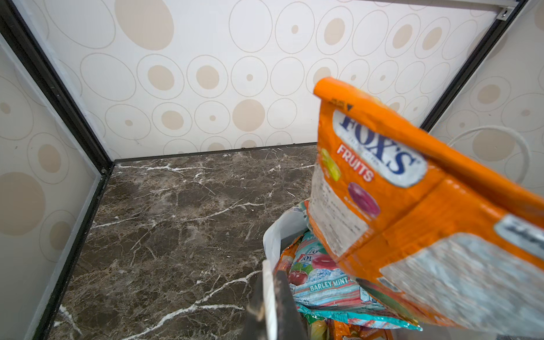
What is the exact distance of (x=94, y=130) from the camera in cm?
52.7

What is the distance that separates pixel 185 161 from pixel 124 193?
17.1 centimetres

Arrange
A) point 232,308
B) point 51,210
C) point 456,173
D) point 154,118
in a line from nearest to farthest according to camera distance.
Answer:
point 456,173
point 232,308
point 51,210
point 154,118

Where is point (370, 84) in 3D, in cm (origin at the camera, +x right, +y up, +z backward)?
(33.2, 26.9, -65.7)

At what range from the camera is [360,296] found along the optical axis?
0.627ft

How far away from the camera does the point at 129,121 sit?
53.6 cm

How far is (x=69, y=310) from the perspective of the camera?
33.2cm

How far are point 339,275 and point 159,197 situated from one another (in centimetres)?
46.7

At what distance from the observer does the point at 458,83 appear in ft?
2.332

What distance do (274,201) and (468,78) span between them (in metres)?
0.814

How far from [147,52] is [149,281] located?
1.505 ft

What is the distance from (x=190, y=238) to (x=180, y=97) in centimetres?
34.8

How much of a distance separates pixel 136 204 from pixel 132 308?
0.220 metres

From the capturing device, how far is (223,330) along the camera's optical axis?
33.6cm

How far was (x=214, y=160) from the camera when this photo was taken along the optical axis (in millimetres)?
606

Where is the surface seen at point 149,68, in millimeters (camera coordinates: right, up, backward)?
(-294, 228, -467)

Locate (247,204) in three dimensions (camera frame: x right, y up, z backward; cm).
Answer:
(-6.5, -8.4, -51.2)

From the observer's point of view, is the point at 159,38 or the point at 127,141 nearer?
the point at 159,38

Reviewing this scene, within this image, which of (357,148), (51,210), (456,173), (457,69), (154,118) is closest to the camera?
(456,173)

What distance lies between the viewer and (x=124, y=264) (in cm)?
38.8

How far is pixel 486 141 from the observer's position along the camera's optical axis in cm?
67.1

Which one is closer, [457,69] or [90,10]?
[90,10]

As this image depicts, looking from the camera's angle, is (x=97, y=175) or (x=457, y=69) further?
(x=457, y=69)
